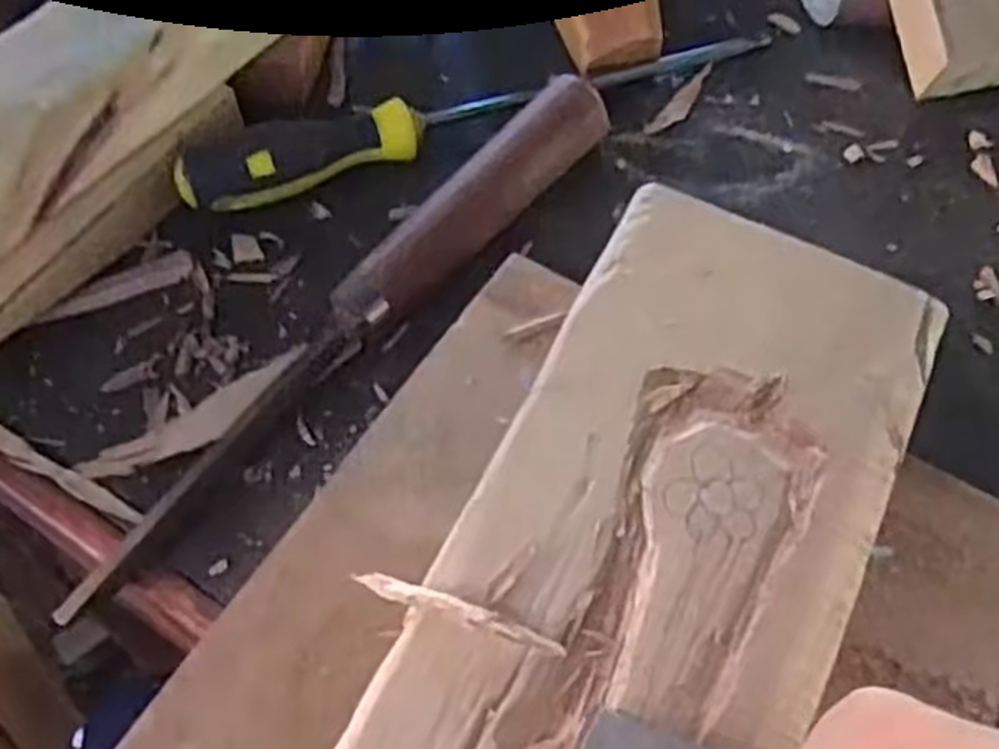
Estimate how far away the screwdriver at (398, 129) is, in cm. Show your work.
Edge pixels: (194, 208), (740, 38)
Actual span parallel to the image plane ≈ 26.0 cm
Span in the image = √((740 - 194)² + (208 - 38)²) = 572 px
Focal length ≈ 970 px
Distance = focal length · actual span / span in the image = 970 · 26.0 / 572 = 44.1 cm
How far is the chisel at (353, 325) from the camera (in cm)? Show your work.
Edge pixels: (52, 615), (602, 97)
Actual span parallel to the image plane ≈ 29.3 cm
Span in the image = √((602 - 52)² + (615 - 97)²) = 756 px
Distance = focal length · actual span / span in the image = 970 · 29.3 / 756 = 37.6 cm
